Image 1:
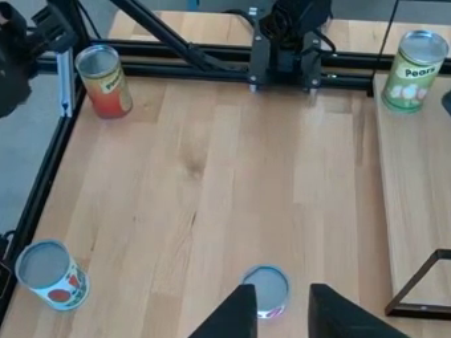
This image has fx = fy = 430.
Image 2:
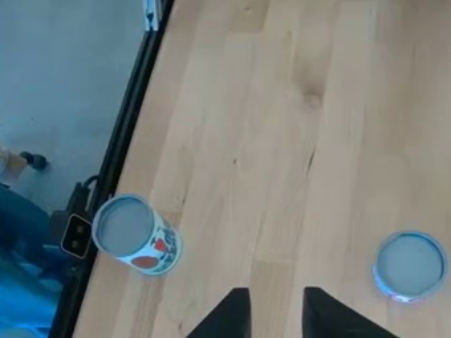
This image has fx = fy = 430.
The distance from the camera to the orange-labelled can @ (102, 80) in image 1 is 669 mm.
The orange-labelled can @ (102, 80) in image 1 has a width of 63 mm.
